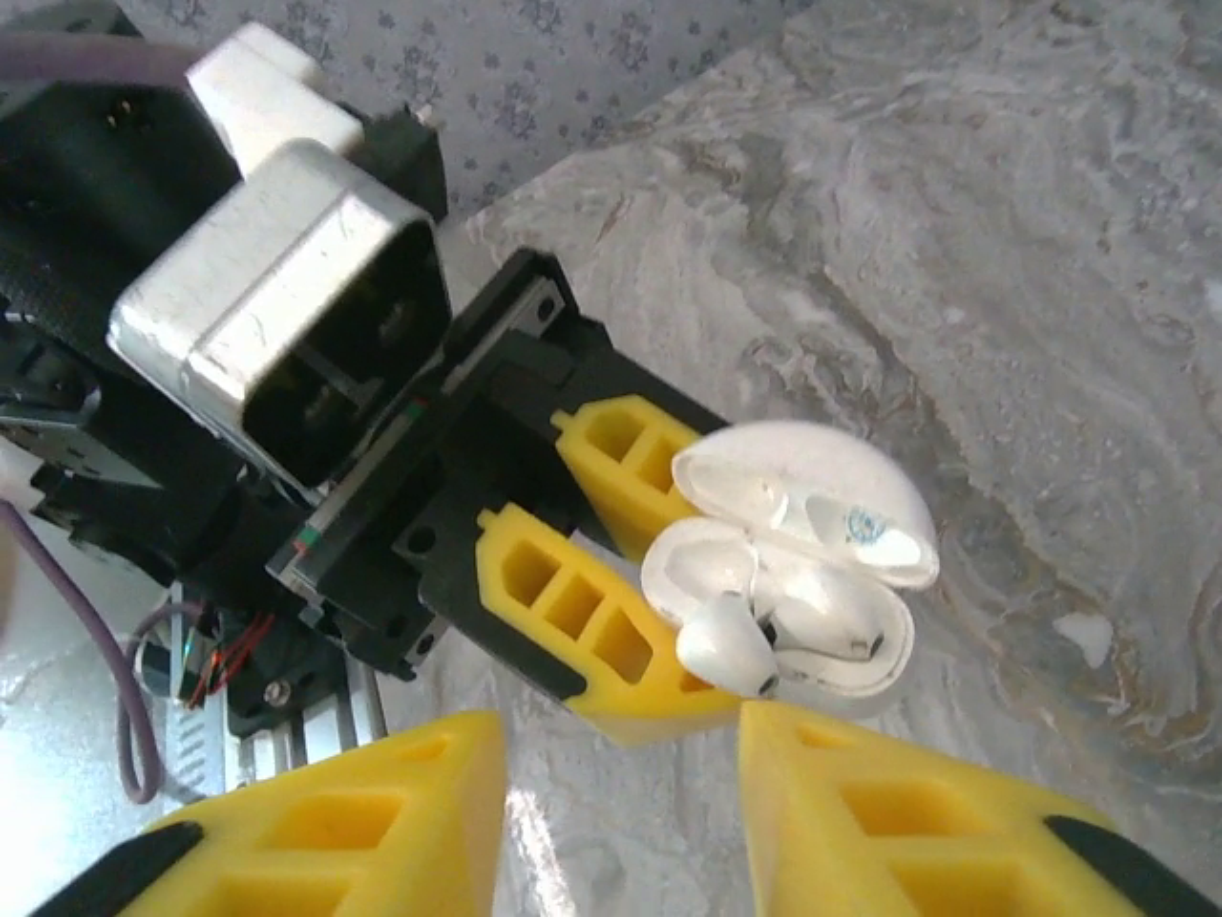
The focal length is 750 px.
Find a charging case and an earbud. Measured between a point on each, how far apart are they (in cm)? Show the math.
Charging case: pixel (812, 520), depth ≈ 12.5 cm
Earbud: pixel (722, 648), depth ≈ 11.4 cm
Offset in the image plane ≈ 2.5 cm
Depth offset = 12.5 - 11.4 = 1.1 cm
Distance = √(offset in the image plane² + depth offset²) = √(2.5² + 1.1²) = 2.7 cm
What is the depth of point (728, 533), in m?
0.135
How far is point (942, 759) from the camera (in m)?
0.074
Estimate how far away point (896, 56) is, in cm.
54.1
